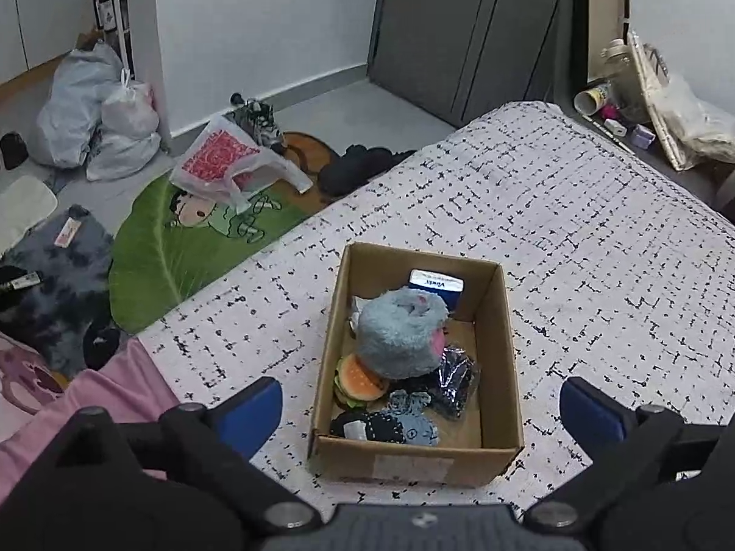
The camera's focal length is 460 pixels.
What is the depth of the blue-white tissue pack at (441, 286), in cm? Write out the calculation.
Real size ≈ 5.2 cm
Edges: (413, 270), (460, 298)
Size in the image = √((460 − 413)² + (298 − 270)²) = 55 px
Depth = focal length × real size ÷ size in the image = 460 × 5.2 ÷ 55 = 43.5 cm
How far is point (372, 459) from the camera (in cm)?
31.0
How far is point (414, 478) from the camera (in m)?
0.343
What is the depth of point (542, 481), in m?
0.386
